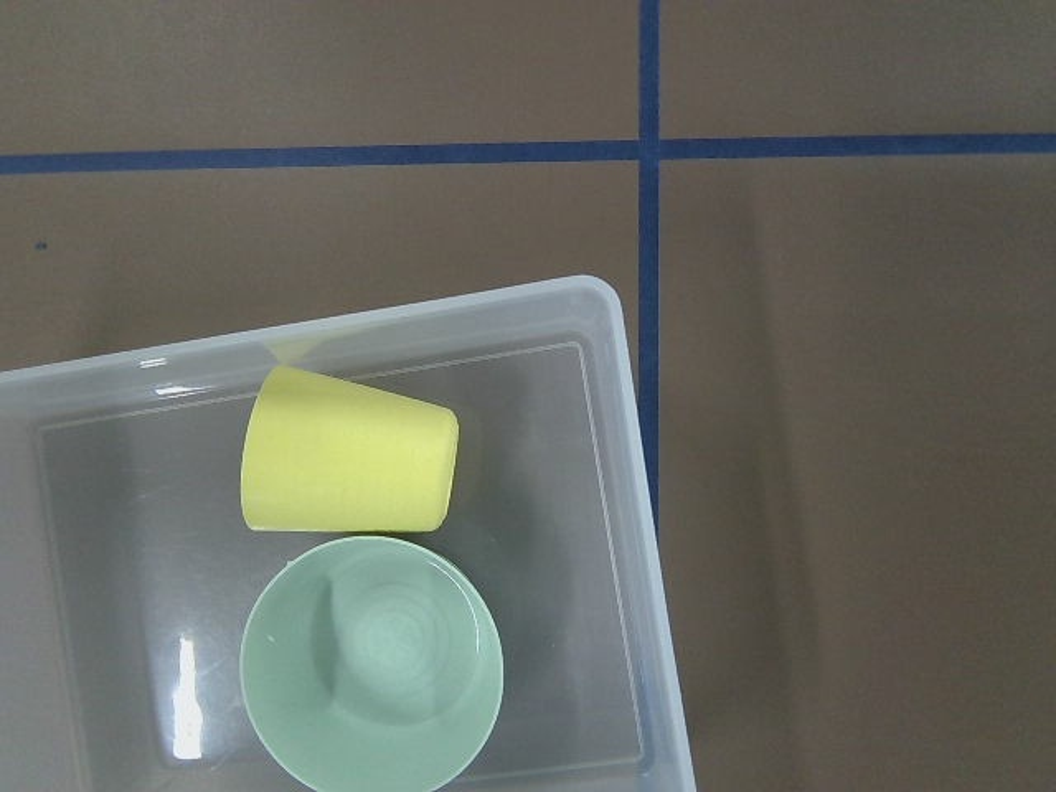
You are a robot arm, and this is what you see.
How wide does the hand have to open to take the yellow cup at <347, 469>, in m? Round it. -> About 0.09 m.
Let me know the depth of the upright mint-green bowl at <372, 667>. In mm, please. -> About 385 mm.
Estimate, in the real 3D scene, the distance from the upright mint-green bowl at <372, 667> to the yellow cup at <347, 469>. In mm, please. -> About 117 mm.
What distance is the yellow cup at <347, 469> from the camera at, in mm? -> About 332 mm.
